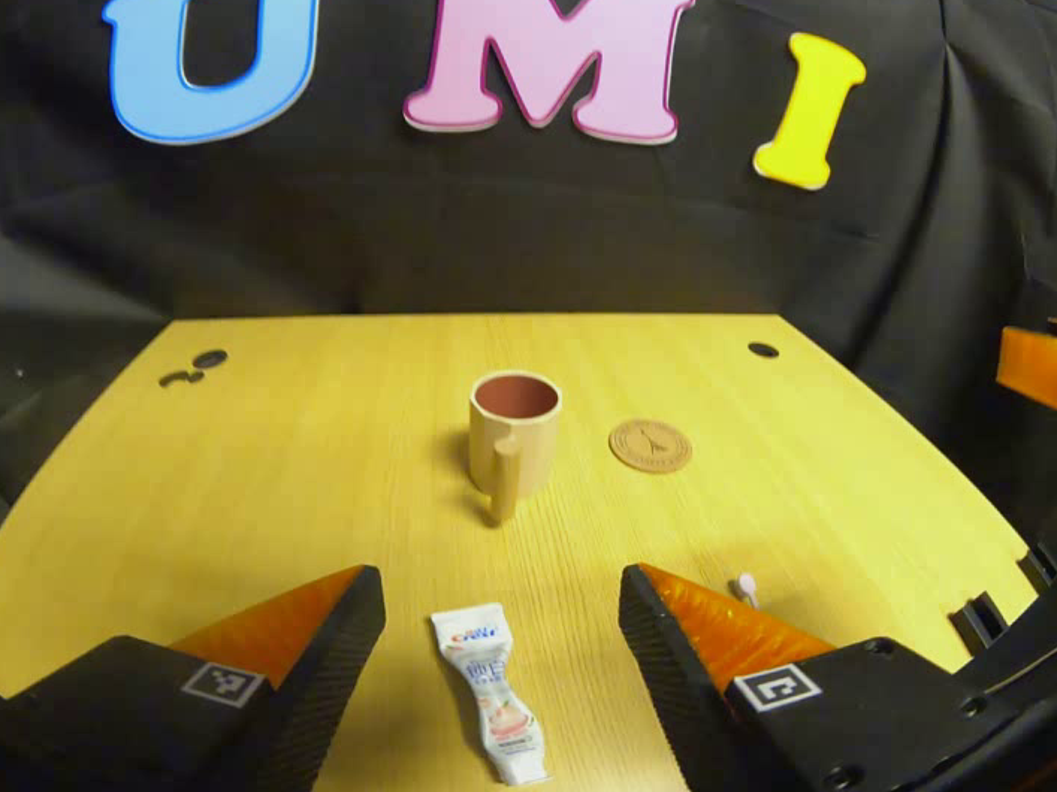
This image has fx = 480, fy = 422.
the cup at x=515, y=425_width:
7 centimeters.
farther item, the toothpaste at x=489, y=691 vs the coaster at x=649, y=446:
The coaster.
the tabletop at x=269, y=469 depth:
42 centimeters.
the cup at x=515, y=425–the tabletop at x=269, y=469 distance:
25 centimeters.
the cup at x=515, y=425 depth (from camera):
36 centimeters.
